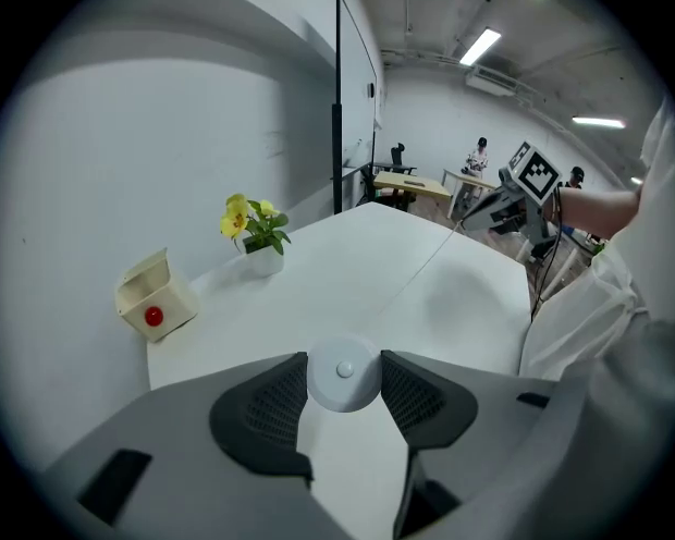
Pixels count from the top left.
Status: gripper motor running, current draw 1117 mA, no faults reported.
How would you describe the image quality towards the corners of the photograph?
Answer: The corners are darkened to black by the wide-angle lens, and the view is visibly distorted.
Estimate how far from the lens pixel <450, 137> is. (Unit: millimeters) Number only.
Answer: 2666
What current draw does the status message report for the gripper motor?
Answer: 1117 mA
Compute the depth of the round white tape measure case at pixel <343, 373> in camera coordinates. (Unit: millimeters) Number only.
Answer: 86
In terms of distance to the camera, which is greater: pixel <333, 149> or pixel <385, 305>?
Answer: pixel <333, 149>
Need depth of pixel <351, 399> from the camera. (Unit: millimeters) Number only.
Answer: 79
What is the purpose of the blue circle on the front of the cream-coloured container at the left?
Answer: The circle is red, not blue; its purpose is unclear.
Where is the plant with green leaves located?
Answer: In a white pot on the white table
